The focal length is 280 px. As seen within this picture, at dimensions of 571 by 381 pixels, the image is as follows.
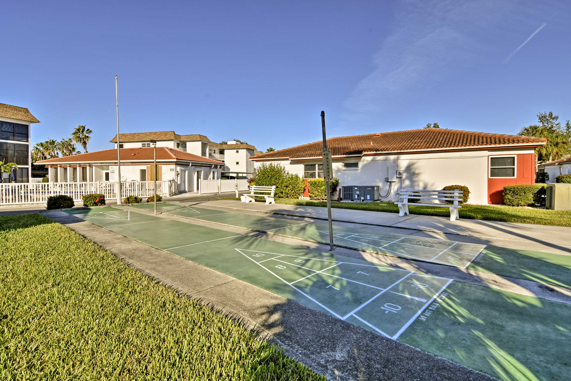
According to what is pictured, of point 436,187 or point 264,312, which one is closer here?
point 264,312

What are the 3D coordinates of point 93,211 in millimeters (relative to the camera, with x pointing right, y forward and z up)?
(-10401, 15109, -1148)

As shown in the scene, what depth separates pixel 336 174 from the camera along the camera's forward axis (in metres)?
21.2

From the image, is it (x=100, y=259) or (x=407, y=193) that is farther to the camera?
(x=407, y=193)

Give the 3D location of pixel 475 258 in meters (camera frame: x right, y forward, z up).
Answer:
(4.14, 6.07, -1.48)

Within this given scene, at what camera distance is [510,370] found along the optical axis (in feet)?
8.43

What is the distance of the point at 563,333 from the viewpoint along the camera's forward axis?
3174 millimetres

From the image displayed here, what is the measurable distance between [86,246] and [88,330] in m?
4.64

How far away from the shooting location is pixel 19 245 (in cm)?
662

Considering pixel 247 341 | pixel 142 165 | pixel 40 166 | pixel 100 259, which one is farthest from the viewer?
pixel 40 166

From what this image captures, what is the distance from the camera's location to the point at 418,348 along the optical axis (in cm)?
291

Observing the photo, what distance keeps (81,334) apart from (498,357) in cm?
430

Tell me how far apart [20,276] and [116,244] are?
312cm

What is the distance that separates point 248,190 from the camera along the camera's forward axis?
37875 mm

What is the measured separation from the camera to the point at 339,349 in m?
2.90

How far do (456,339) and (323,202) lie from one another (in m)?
14.1

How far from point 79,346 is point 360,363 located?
2770 millimetres

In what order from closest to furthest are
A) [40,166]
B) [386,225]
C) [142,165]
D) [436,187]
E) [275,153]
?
[386,225], [436,187], [275,153], [142,165], [40,166]

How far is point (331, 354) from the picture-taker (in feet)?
9.23

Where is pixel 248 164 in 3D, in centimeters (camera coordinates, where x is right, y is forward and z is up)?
(-742, 5669, 525)

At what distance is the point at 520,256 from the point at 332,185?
45.6ft

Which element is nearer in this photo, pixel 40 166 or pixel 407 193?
pixel 407 193

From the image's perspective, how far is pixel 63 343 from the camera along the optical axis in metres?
2.81
